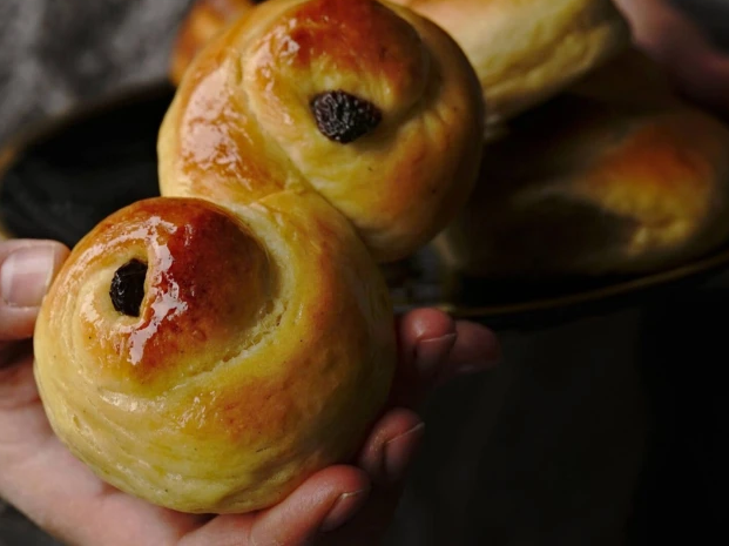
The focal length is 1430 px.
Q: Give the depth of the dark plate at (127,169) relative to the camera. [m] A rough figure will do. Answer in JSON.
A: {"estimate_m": 0.39}
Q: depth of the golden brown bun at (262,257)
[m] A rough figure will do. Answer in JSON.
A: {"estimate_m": 0.29}
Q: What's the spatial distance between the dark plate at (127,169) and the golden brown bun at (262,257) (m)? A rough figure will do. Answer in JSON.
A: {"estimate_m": 0.11}
